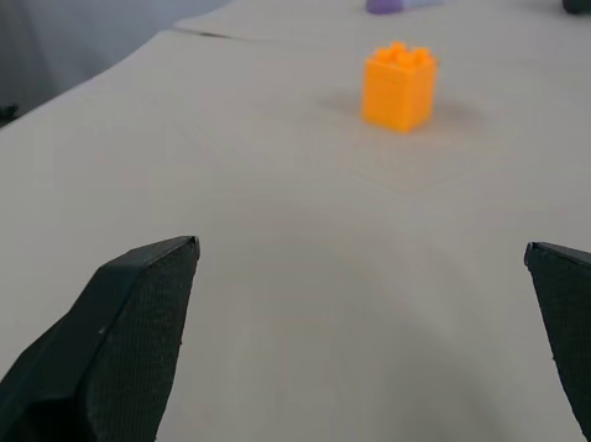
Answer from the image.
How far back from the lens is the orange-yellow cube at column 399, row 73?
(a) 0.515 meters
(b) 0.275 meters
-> b
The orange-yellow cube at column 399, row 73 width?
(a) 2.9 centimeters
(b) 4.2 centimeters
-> b
